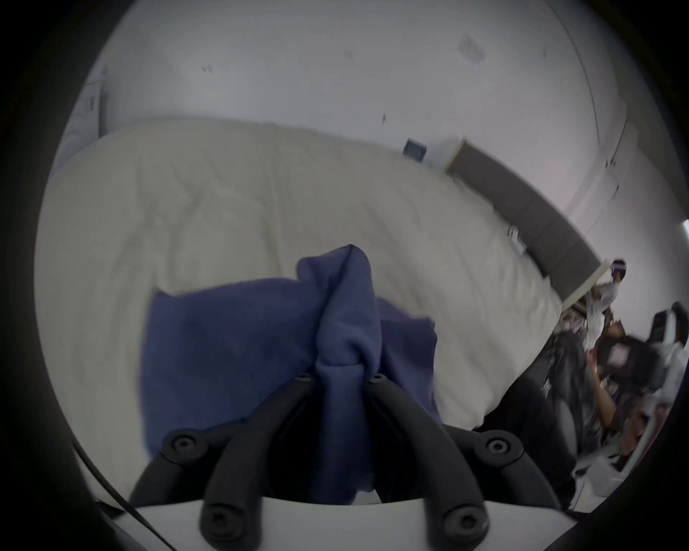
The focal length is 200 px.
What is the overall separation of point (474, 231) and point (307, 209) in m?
0.55

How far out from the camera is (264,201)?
280 mm

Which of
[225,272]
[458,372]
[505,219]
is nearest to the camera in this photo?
[225,272]

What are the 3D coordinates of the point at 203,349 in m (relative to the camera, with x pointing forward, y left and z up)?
(0.121, 0.104, -0.054)

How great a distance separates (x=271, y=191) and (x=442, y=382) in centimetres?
36.4

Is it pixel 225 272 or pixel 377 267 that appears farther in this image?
pixel 377 267

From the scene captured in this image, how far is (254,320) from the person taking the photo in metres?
0.14

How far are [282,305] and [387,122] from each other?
4.152 feet

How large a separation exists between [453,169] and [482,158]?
9.06 inches

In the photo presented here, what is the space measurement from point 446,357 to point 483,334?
0.11 meters

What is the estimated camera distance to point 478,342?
255 mm

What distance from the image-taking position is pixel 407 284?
276 mm

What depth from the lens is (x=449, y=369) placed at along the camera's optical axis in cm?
20.7

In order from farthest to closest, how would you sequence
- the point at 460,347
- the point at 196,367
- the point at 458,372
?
the point at 460,347
the point at 458,372
the point at 196,367

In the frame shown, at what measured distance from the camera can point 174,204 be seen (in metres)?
0.21

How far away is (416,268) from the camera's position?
1.012 ft

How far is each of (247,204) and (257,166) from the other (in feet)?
0.49

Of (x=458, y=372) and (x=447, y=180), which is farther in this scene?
(x=447, y=180)

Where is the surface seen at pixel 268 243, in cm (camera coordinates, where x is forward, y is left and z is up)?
(23.1, 9.2, 4.0)

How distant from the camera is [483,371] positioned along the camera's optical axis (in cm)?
22.2

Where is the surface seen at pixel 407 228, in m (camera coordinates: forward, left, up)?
(0.386, -0.125, 0.095)

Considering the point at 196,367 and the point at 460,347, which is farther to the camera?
the point at 460,347

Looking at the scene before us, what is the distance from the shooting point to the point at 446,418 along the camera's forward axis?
0.17 metres
